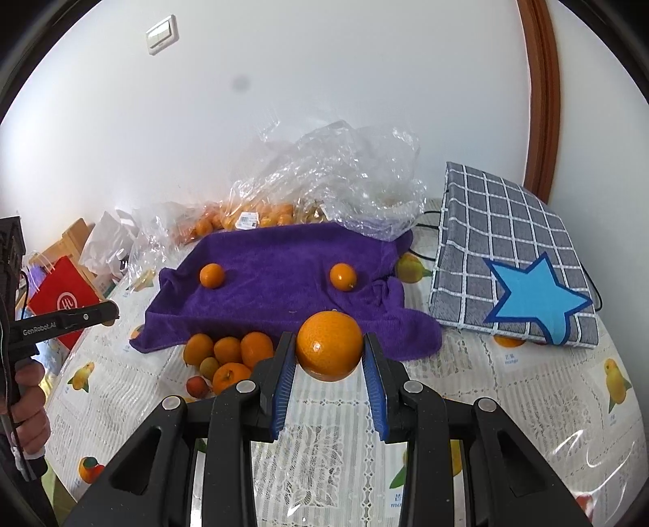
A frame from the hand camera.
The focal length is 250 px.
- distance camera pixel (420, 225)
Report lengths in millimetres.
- approx. 407 mm
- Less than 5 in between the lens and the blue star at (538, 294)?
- no
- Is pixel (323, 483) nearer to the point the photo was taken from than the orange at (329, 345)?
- no
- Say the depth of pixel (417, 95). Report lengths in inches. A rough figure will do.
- approx. 15 in
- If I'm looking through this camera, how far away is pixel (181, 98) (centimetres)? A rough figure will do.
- approx. 39 cm
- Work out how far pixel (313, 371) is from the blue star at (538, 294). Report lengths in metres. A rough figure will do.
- approx. 0.29 m
